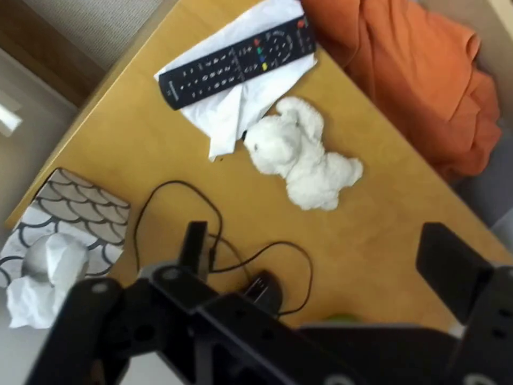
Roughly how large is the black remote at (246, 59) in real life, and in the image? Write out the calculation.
True size ≈ 20.7 cm
Endpoints: (163, 94), (311, 33)
Apparent size = √((311 − 163)² + (94 − 33)²) = 160 px
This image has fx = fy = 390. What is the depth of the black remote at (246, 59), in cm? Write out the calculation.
Distance from the camera = focal length × true size ÷ apparent size = 390 × 20.7 ÷ 160 = 50.5 cm
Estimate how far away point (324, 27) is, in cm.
70.3
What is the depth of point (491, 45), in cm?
70.3
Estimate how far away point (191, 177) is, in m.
0.58
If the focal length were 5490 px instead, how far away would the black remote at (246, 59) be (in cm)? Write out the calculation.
Distance from the camera = focal length × true size ÷ apparent size = 5490 × 20.7 ÷ 160 = 710.3 cm
